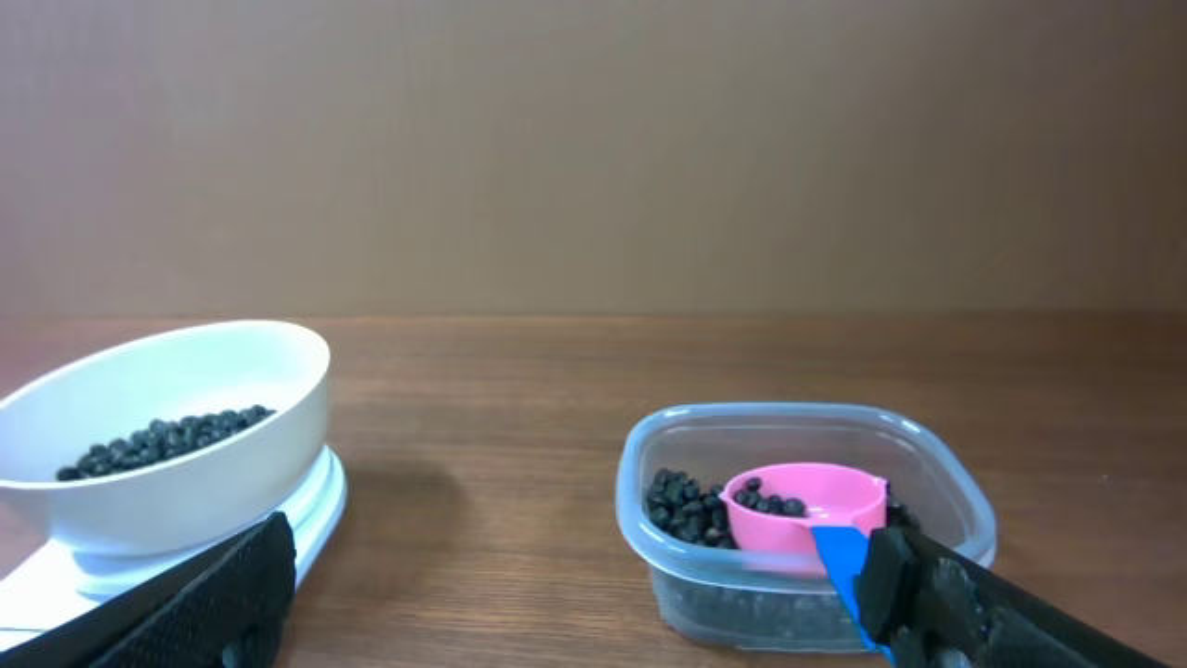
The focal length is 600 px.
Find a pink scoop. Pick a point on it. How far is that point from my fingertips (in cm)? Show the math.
Where the fingertips would meet: at (585, 554), depth: about 9.5 cm
Pink scoop: at (839, 490), depth: about 31.0 cm
Forward = object depth - fingertip depth = 31.0 - 9.5 = 21.5 cm
Right of the fingertips: about 13.0 cm
Down from the fingertips: about 4.7 cm
Total distance = sqrt(forward^2 + right^2 + down^2) = sqrt(21.5^2 + 13.0^2 + 4.7^2) = 25.6 cm
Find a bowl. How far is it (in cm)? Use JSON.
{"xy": [158, 509], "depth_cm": 26.8}
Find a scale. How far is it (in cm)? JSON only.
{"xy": [60, 585], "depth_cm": 30.2}
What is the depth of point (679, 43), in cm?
52.5
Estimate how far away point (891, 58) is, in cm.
51.9
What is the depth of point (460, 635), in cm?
29.5
